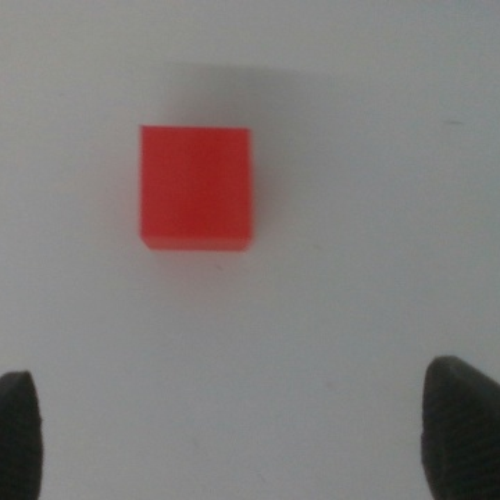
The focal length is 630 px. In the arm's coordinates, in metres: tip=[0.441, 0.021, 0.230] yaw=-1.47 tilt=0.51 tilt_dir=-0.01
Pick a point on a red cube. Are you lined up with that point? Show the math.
Red cube: pixel (195, 186)
Spot straight below the gripper: (204, 370)
Offset right in the image ≈ -0.004 m
Offset up in the image ≈ 0.083 m
Image right, in the arm's axes = (cos(yaw), sin(yaw)) = (cos(-1.47), sin(-1.47)) = (0.101, -0.995)
Image up, in the arm's axes = (-sin(yaw), cos(yaw)) = (0.995, 0.101)
Move = offset right × image right + offset up × image up = -0.004 × (0.101, -0.995) + 0.083 × (0.995, 0.101) = (0.082, 0.012) m
New position = tip + move = (0.441, 0.021) + (0.082, 0.012) = (0.523, 0.033) m
Distance to move = √(0.082² + 0.012²) = 0.083 m
Lined up (within 0.02 m)? 0.083 ≥ 0.02, so no
